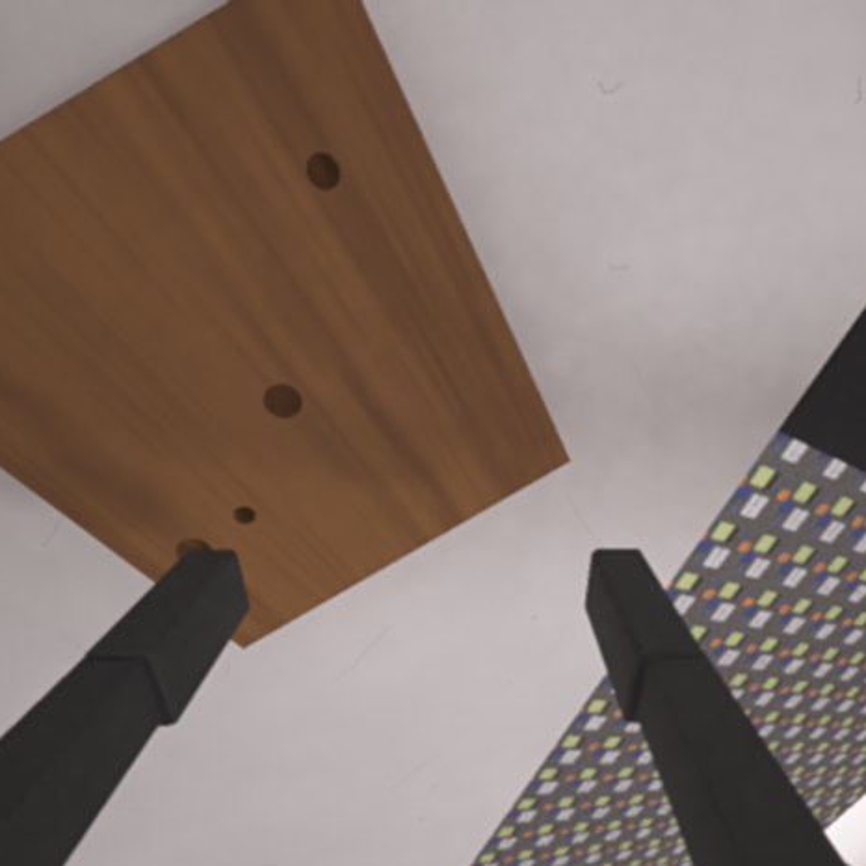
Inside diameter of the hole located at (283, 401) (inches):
0.3 inches
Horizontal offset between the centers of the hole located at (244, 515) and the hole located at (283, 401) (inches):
1.3 inches
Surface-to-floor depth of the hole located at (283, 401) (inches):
0.2 inches
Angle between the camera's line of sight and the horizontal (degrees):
65°
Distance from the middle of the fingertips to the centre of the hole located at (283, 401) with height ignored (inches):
1.5 inches
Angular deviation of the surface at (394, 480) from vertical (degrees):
90°
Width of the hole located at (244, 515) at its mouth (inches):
0.2 inches
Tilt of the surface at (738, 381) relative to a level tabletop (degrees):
0°
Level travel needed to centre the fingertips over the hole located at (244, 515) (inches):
1.5 inches
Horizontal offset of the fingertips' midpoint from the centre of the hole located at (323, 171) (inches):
2.9 inches
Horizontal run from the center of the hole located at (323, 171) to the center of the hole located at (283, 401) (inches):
1.9 inches
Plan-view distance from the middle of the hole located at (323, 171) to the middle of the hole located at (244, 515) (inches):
3.1 inches
